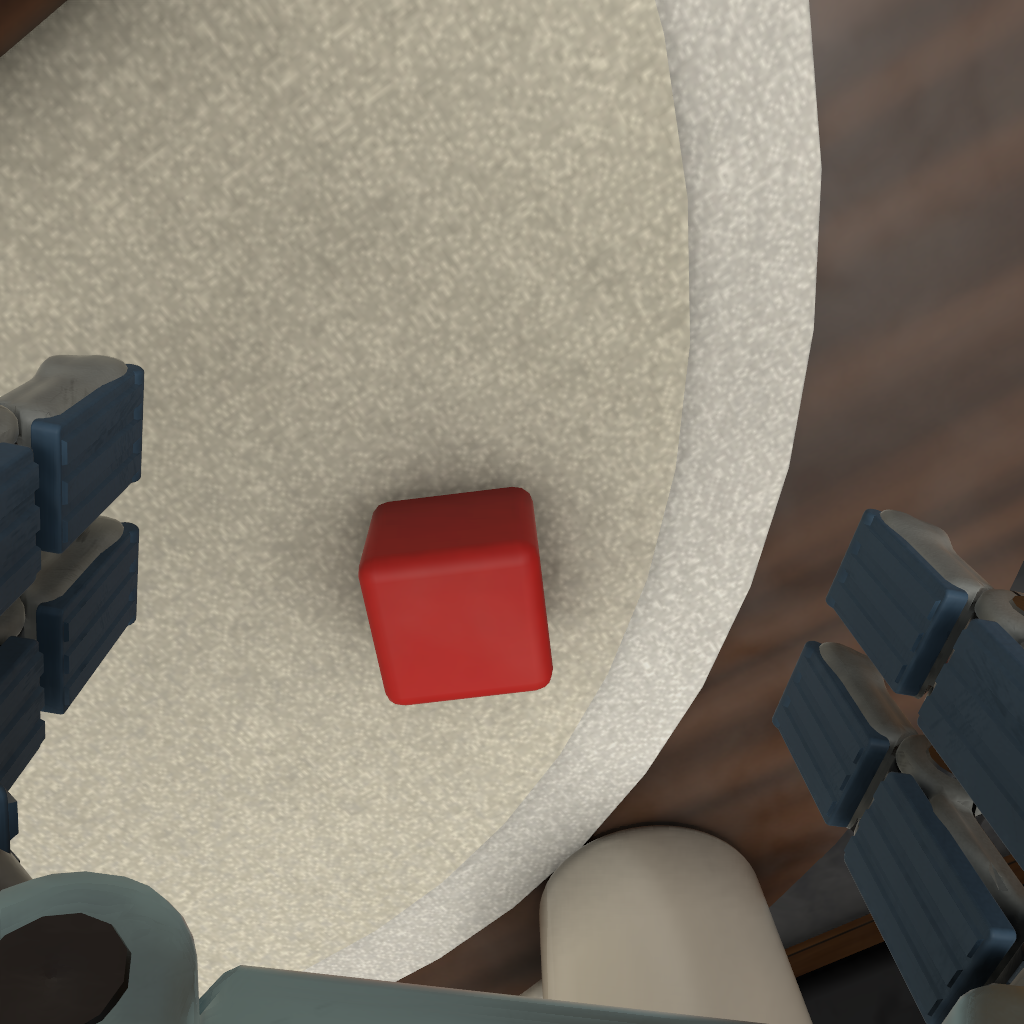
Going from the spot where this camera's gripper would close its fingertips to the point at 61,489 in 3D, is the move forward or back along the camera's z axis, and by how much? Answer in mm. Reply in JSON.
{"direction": "back", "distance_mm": 38}

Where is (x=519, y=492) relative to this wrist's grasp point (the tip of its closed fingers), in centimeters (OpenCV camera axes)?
(0.5, -1.5, 11.6)

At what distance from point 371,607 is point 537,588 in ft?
0.15

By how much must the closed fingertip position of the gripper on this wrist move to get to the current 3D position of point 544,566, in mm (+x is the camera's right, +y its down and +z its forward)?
(14, 9, 133)

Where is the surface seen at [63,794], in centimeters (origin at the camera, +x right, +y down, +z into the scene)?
(-16.9, 10.7, 31.9)

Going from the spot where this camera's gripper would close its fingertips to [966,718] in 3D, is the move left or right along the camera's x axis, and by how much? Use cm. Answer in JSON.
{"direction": "right", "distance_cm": 6.4}

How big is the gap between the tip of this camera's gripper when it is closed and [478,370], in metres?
0.12

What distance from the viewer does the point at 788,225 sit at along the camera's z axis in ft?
0.80

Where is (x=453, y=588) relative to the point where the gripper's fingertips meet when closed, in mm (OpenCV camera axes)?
(-13, 13, 88)

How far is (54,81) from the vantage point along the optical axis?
0.21 metres

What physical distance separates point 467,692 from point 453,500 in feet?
0.19

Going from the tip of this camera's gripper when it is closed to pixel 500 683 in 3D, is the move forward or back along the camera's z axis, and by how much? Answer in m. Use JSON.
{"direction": "forward", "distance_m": 0.103}

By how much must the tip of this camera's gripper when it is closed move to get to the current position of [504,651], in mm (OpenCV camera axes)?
(1, 32, 98)

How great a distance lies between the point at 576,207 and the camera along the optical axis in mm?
232

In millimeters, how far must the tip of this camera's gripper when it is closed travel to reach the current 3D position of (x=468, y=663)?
106

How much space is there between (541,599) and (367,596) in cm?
4.9

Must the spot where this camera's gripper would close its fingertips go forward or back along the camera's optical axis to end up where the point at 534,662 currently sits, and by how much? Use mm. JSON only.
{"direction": "forward", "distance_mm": 100}

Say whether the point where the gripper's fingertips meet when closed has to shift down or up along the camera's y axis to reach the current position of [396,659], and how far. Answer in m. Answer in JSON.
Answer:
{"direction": "down", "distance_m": 0.034}

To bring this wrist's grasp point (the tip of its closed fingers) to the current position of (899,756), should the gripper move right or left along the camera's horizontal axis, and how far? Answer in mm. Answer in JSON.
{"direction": "right", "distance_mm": 64}

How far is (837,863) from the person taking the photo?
2.150 ft
